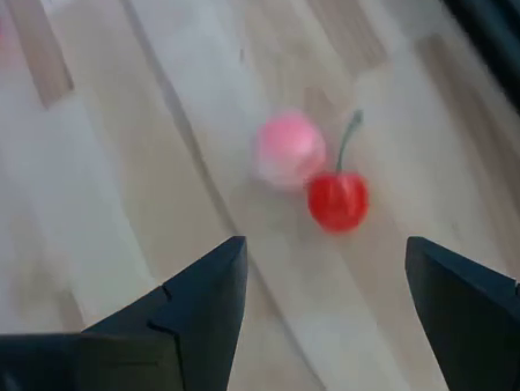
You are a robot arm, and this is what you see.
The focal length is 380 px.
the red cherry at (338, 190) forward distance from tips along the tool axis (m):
0.048
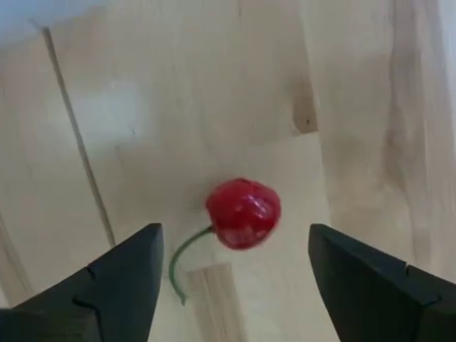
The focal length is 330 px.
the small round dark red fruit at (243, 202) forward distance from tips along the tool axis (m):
0.010
